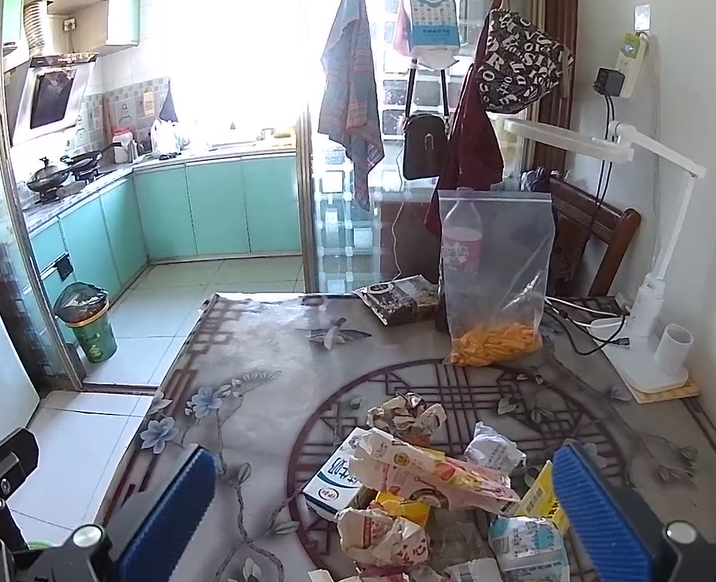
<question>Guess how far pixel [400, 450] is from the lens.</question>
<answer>35.0 cm.</answer>
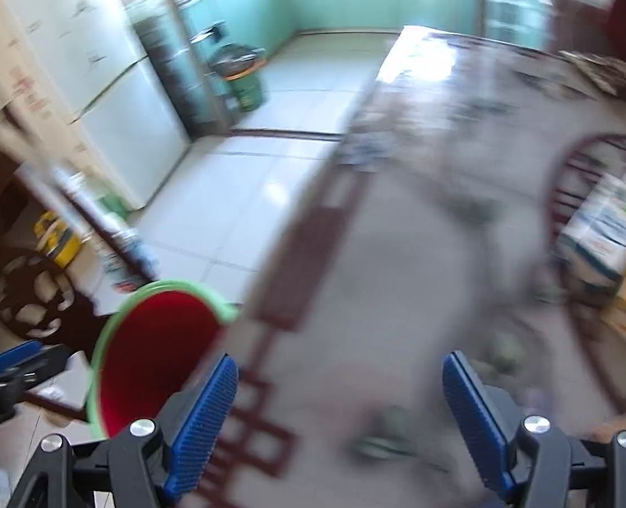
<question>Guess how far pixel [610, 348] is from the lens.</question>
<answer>18.9 cm.</answer>
